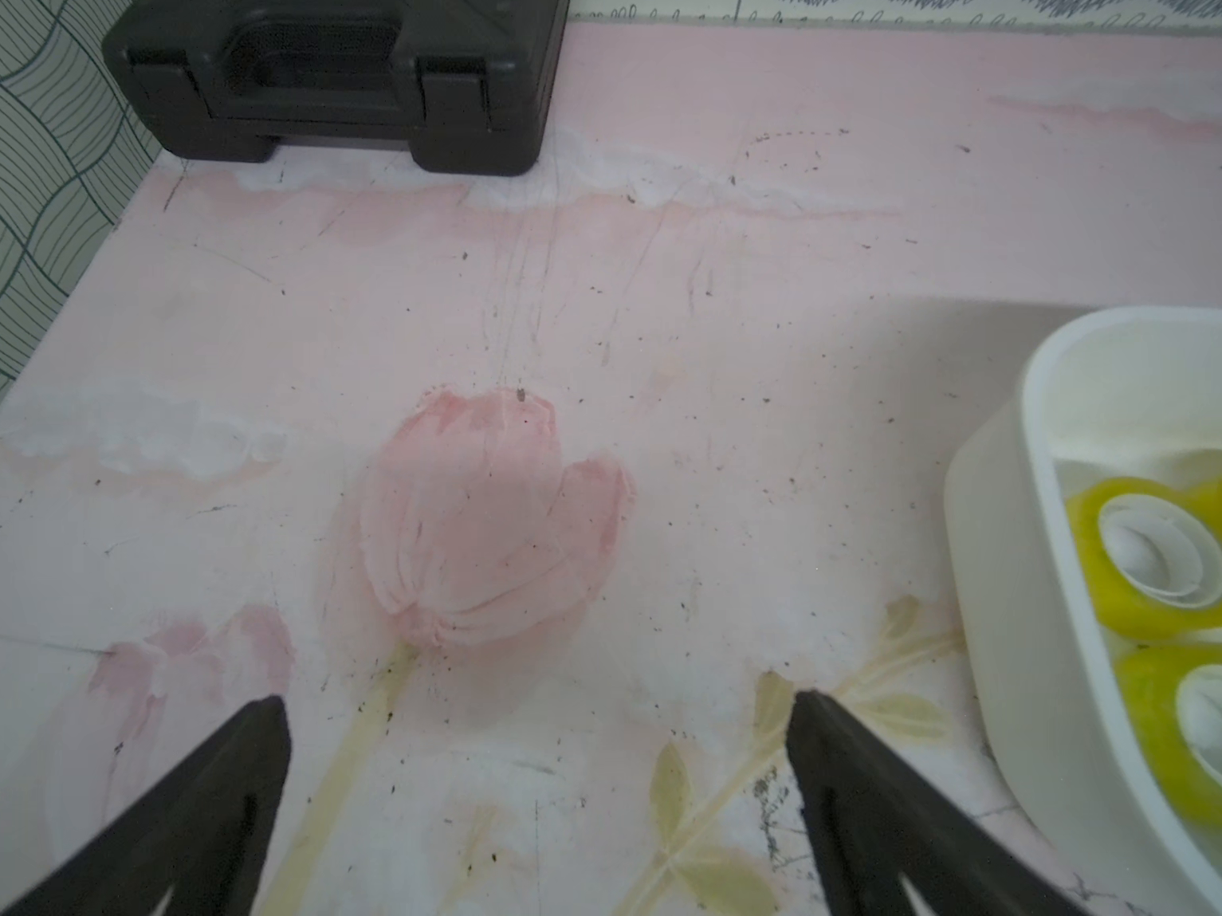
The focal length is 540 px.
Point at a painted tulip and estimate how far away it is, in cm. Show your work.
Location: (486, 522)
Opposite edges: (387, 442), (575, 605)
Apparent size = sqrt((575 - 387)**2 + (605 - 442)**2) = 249 px
Physical size ~ 10.4 cm
Distance = focal length * physical size / apparent size = 540 * 10.4 / 249 = 22.6 cm
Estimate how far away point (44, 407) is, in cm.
25.9
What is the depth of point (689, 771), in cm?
17.8
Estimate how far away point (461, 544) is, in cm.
21.7
